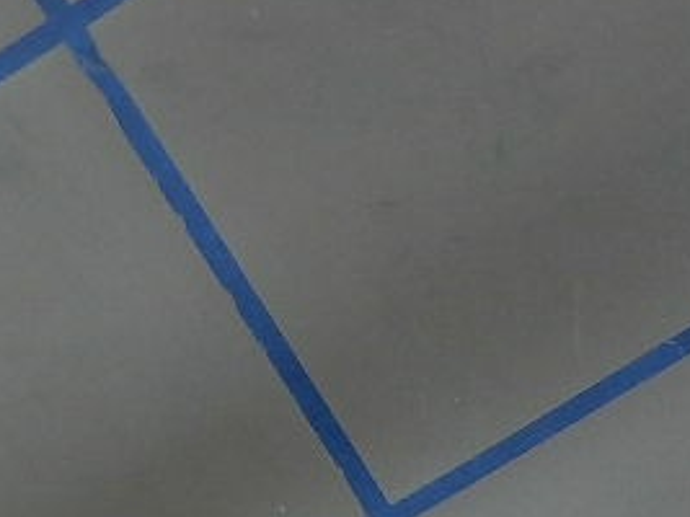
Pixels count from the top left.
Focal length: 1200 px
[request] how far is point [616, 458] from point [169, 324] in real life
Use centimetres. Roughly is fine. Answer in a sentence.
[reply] In the real scene, point [169, 324] and point [616, 458] are separated by 19 centimetres, point to point.
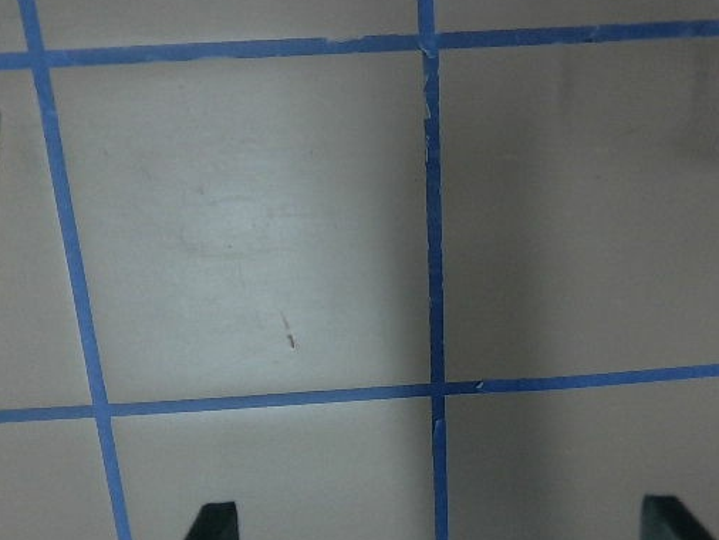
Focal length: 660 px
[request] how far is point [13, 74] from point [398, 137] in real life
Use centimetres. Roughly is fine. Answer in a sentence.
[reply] In the real scene, point [398, 137] and point [13, 74] are separated by 24 centimetres, point to point.
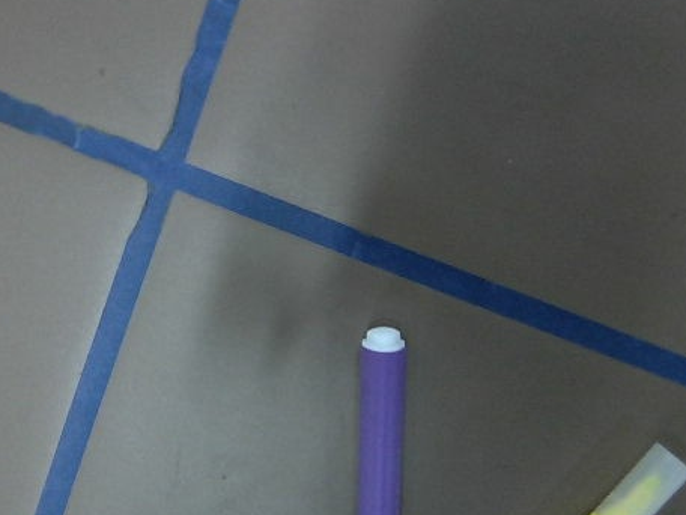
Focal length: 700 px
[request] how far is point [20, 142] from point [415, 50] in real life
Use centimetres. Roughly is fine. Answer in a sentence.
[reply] In the real scene, point [415, 50] and point [20, 142] are separated by 13 centimetres, point to point.
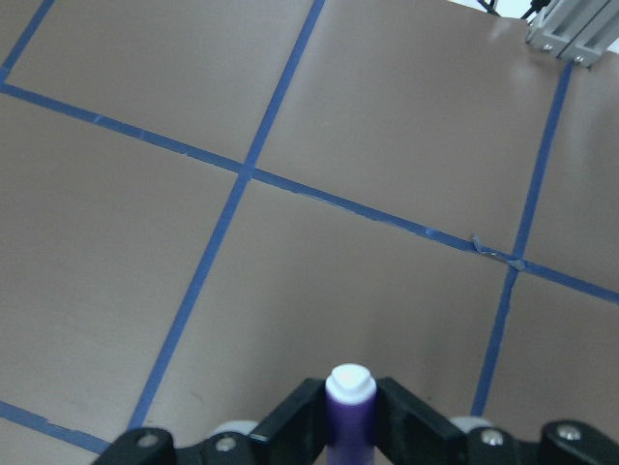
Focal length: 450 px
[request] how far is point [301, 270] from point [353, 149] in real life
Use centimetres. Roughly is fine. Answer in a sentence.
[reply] In the real scene, point [353, 149] and point [301, 270] are separated by 12 centimetres, point to point.
